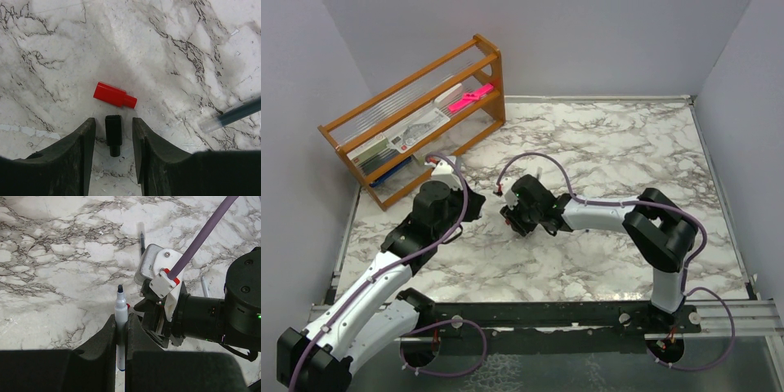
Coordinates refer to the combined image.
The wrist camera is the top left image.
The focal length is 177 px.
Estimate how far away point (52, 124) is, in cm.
15.4
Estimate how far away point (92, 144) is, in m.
0.129
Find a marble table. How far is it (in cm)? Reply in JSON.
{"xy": [9, 49], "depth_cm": 14.4}
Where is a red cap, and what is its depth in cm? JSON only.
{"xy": [114, 95], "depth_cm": 13.8}
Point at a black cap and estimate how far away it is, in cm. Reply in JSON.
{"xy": [113, 130], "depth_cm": 14.6}
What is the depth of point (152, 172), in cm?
6.1
